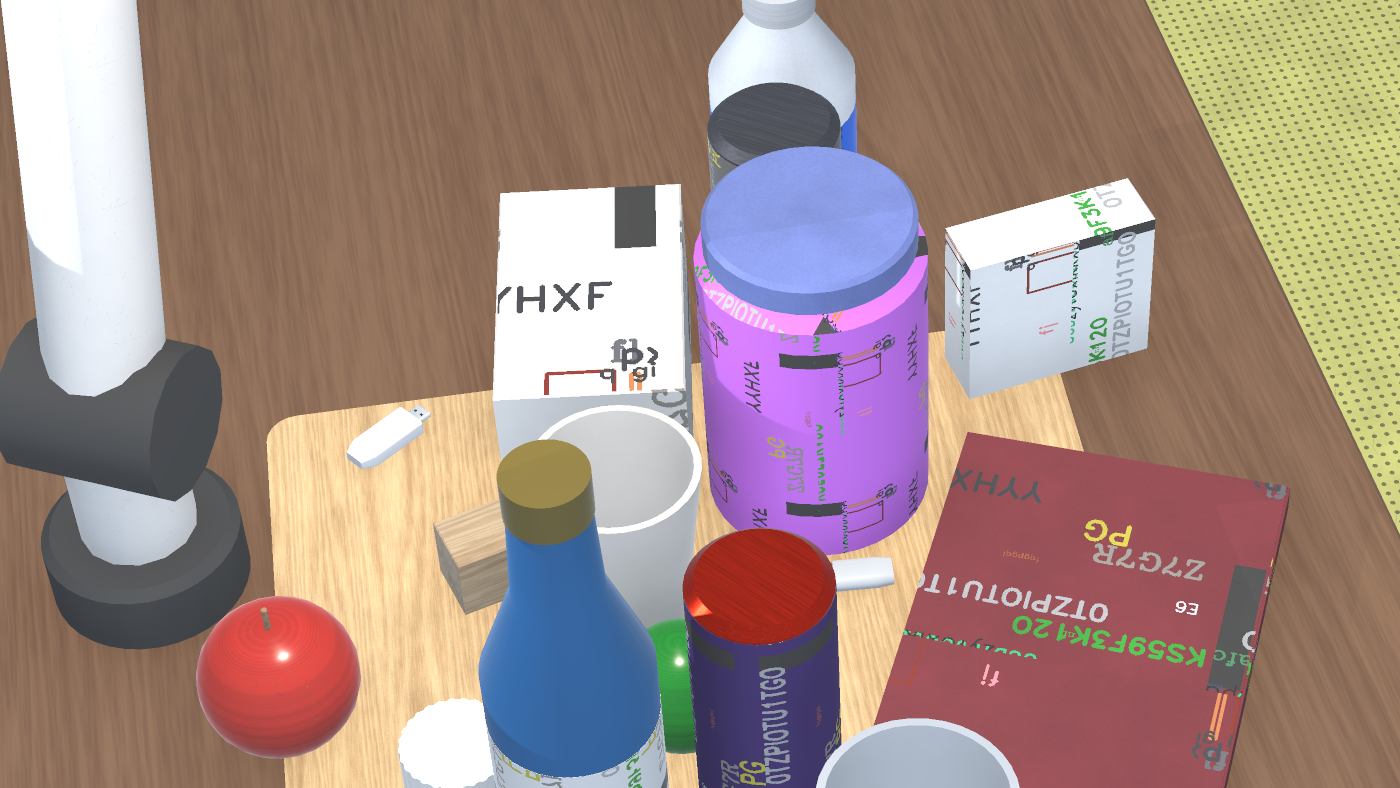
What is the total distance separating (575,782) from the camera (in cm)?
108.4

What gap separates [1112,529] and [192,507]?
363mm

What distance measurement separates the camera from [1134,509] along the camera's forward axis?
1.29 meters

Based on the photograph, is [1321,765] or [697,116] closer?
[1321,765]

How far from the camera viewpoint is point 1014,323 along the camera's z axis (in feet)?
4.38

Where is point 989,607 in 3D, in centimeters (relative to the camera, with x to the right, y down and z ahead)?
(11.2, 8.3, 125.9)

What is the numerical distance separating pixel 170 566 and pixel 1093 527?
14.33 inches

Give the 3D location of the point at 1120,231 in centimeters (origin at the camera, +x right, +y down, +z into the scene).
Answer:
(17.1, -6.6, 131.9)

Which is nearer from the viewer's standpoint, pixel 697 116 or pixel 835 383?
pixel 835 383

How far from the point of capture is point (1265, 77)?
2.85m

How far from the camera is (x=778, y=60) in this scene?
1322 millimetres

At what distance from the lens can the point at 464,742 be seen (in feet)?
3.95

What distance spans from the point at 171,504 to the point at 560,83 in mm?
350

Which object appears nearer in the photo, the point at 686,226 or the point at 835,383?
the point at 835,383

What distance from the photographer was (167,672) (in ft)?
4.18

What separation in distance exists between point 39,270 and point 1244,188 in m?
1.72

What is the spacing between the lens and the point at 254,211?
57.72 inches

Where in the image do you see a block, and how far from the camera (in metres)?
(474, 556), 1.271 metres
